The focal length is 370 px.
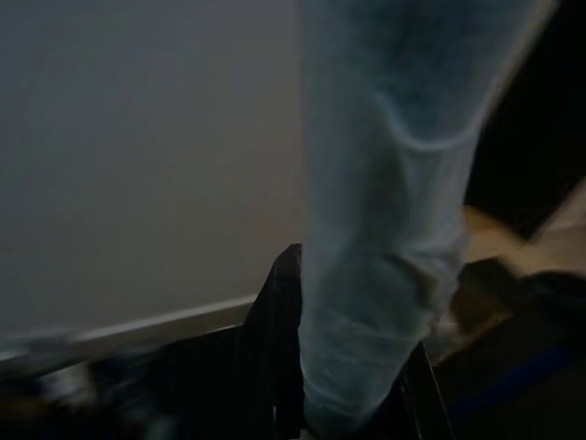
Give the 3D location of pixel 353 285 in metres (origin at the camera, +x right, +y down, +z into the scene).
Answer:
(0.008, 0.010, 0.055)

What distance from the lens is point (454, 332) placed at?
82.0 cm

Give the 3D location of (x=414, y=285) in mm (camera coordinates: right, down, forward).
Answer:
(17, 10, 53)

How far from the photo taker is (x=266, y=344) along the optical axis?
0.224 ft

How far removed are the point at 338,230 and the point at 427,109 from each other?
19 mm

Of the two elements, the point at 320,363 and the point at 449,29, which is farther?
the point at 320,363

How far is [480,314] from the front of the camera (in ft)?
2.80

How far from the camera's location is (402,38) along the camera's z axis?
0.135 feet

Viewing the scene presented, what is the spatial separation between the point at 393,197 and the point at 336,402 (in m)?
0.04

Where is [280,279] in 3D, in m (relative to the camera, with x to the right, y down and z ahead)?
(-0.004, 0.013, 0.080)

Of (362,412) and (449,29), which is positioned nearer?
(449,29)

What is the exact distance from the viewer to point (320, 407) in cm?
6.2

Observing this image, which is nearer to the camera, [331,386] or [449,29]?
[449,29]

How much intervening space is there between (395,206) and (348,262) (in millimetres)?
11

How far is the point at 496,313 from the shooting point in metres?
0.82

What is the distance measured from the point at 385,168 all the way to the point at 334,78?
0.50 inches

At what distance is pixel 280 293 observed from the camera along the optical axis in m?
0.07

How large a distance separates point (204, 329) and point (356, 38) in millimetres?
803

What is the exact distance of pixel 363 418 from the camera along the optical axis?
0.06m

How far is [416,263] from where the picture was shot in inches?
2.03
